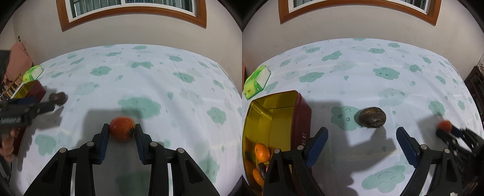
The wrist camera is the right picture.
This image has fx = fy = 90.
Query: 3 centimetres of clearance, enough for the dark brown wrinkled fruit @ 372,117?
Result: no
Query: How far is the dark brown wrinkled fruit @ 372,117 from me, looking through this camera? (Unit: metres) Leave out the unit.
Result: 0.123
